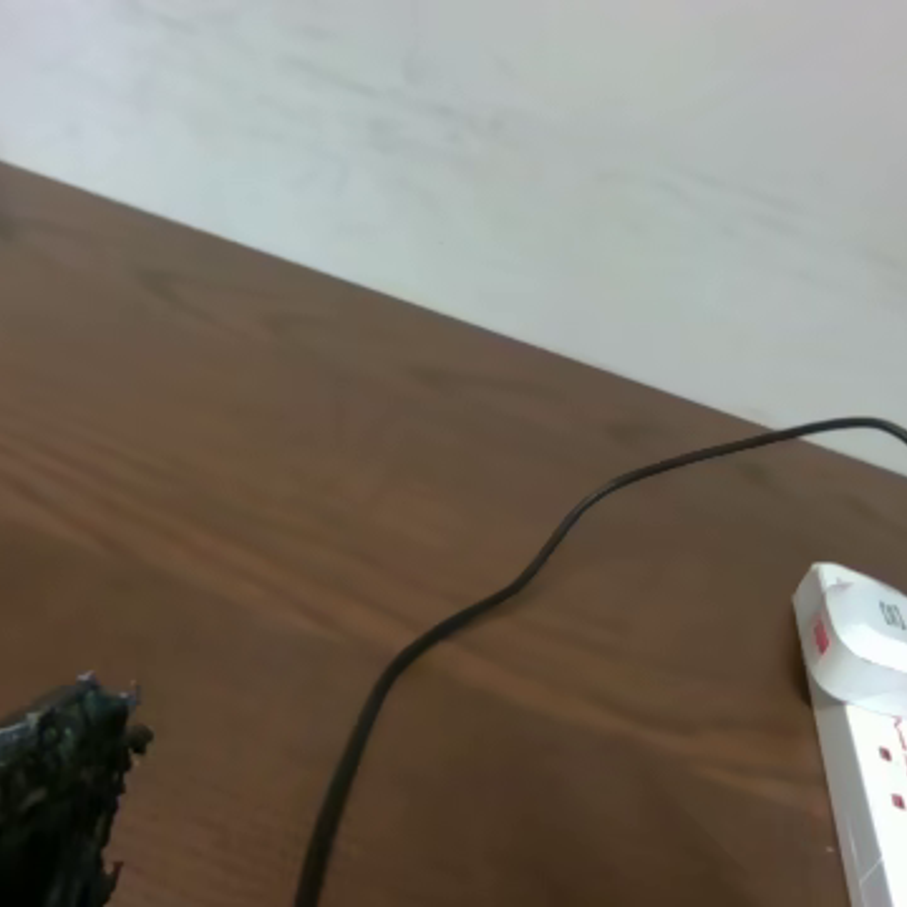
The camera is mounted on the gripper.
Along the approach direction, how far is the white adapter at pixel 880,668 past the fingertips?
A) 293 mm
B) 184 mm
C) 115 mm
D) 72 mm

B

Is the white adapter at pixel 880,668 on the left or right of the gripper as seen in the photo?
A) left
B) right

B

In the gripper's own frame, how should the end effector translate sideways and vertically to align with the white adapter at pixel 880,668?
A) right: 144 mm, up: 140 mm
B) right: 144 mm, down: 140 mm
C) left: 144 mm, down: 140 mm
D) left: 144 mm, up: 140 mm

B

